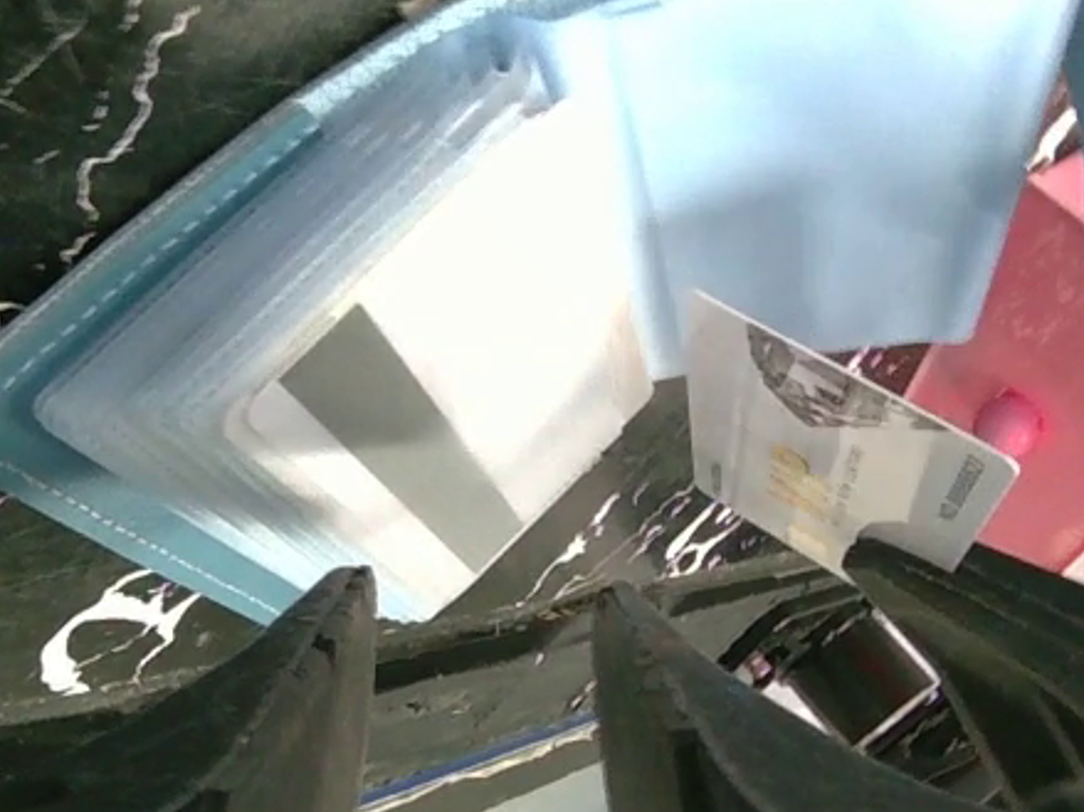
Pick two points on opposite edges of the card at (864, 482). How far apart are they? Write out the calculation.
Actual size: about 5.3 cm
Edges: (690, 390), (971, 540)
Apparent size = sqrt((971 - 690)^2 + (540 - 390)^2) = 319 px
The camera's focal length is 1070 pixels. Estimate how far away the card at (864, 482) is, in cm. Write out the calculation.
Depth = focal length * actual size / apparent size = 1070 * 5.3 / 319 = 17.8 cm
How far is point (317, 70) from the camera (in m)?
0.122
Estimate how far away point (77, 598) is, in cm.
17.2
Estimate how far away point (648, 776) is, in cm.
9.7
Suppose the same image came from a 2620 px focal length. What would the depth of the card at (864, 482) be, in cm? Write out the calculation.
Depth = focal length * actual size / apparent size = 2620 * 5.3 / 319 = 43.5 cm
